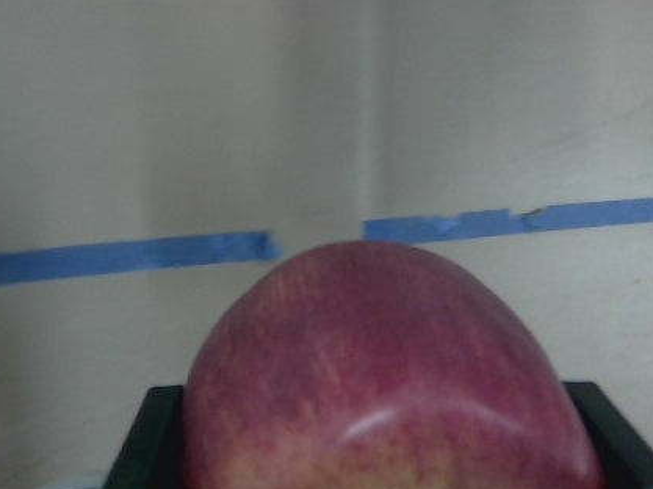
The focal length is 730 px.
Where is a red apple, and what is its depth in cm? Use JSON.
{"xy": [368, 387], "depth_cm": 11.4}
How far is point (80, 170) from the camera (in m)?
0.22
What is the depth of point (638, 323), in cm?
29.5
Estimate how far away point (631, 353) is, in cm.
29.6
